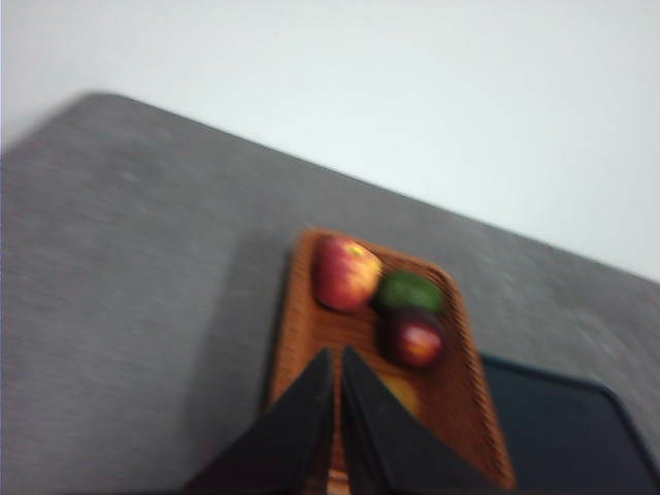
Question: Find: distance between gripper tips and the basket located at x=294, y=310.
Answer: About 11.5 inches

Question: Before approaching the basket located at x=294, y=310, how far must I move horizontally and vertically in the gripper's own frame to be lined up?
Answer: Left 1.5 inches, down 4.9 inches

